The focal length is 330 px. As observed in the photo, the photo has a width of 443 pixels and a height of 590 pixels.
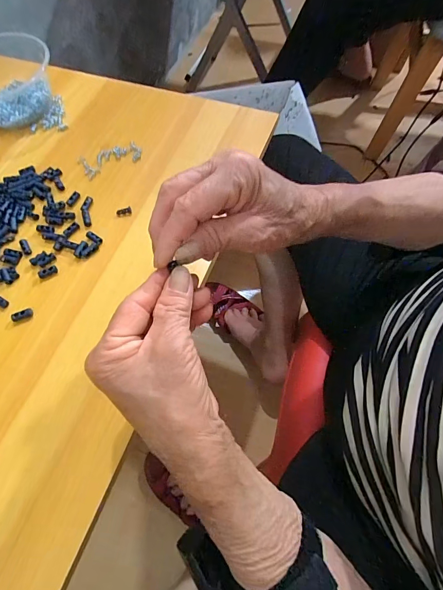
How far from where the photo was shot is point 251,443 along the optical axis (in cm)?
73.5

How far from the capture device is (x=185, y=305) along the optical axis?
0.218 m

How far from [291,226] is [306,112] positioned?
0.628 metres

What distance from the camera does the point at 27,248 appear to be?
1.146 feet

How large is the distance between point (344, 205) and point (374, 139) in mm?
938

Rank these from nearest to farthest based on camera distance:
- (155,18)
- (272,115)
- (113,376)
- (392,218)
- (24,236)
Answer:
(113,376), (392,218), (24,236), (272,115), (155,18)

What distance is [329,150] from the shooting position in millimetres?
1049

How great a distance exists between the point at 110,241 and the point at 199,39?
4.478 feet

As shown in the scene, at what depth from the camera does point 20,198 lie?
0.374 m

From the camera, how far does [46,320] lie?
0.318m

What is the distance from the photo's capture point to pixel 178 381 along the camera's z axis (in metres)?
0.194

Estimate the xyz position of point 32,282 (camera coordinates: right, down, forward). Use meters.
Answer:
(-0.194, -0.013, 0.336)

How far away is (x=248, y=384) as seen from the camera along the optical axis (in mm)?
785

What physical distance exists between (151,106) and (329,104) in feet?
3.029

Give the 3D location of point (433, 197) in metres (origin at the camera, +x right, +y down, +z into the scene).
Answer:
(0.179, -0.083, 0.285)

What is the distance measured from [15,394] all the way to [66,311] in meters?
0.083

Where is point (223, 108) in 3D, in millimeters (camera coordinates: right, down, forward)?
(2, -251, 437)

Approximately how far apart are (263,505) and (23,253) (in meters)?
0.323

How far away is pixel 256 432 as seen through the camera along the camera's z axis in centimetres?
74.7

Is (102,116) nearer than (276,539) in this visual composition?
No

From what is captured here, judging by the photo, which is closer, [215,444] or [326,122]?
[215,444]

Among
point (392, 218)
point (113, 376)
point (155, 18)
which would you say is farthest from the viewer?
point (155, 18)
